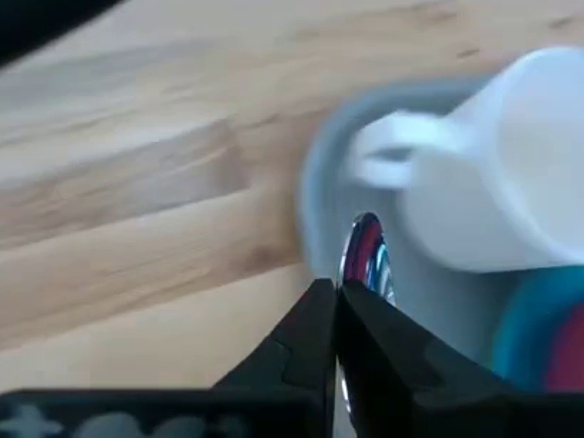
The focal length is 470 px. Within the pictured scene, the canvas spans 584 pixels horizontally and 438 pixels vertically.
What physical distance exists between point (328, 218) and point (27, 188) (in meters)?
0.15

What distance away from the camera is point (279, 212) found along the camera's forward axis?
0.798ft

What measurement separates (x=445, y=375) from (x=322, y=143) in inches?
7.09

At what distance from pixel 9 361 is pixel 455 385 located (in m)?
0.21

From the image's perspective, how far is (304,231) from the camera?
8.85 inches

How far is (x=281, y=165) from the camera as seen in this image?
9.77 inches

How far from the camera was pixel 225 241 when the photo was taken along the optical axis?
23.5cm

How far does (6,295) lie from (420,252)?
204 mm

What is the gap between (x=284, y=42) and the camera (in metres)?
0.26

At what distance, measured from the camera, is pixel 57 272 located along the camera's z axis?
0.22m

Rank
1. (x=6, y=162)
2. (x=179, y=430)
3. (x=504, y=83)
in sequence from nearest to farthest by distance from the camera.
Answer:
(x=179, y=430), (x=504, y=83), (x=6, y=162)

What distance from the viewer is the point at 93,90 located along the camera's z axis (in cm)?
23.6

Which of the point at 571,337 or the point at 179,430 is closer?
the point at 179,430

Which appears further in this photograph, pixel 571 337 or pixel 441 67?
pixel 441 67

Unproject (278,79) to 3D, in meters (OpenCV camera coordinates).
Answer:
(-0.008, -0.077, 0.257)

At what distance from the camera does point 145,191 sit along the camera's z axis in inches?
9.13

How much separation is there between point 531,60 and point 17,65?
237mm

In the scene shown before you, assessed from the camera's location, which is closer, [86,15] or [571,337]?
[571,337]

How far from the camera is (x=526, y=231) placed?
6.70 inches

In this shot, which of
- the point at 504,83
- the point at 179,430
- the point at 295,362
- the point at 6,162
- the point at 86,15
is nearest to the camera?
the point at 179,430

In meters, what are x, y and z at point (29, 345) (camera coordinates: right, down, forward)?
(-0.119, 0.057, 0.210)

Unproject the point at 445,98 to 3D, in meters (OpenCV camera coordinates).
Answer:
(0.087, -0.068, 0.259)

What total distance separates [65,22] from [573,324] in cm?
28.1
